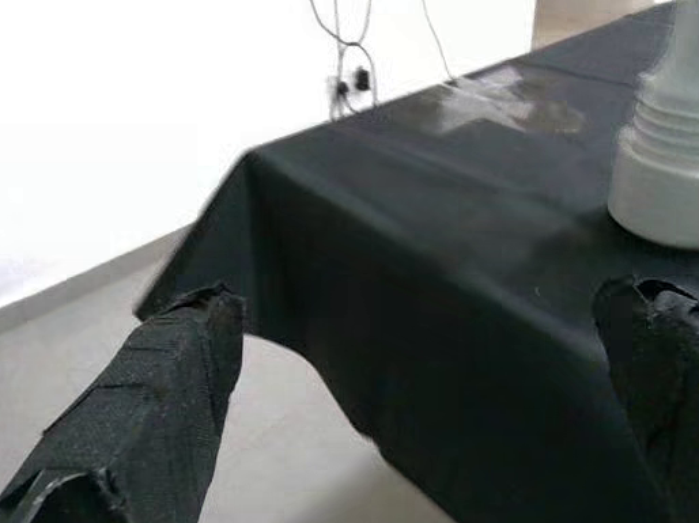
Operator: Next: depth of point (x=287, y=186) minus depth of point (x=393, y=299). Use inches. Digits only.
Robot: 1.8
Operator: Next: depth of point (x=573, y=71) minus depth of point (x=522, y=208). Use inches. Digits only.
Robot: 6.1
Operator: Next: depth of point (x=284, y=246) minus depth of point (x=180, y=374). Use inches. Digits only.
Robot: 8.8
Operator: Can you estimate how far point (x=287, y=186) is from point (x=393, y=299), in inches? Digits only.
Robot: 3.4
Operator: How far back from the lens is point (x=331, y=207), in inches? Digits only.
Robot: 10.3
Operator: How distant is point (x=573, y=71) from point (x=180, y=374), in inches? Digits only.
Robot: 16.3
Operator: How far would I have to move to get from point (x=331, y=207) to point (x=522, y=208) in a straight line, in inches? Digits only.
Robot: 3.5
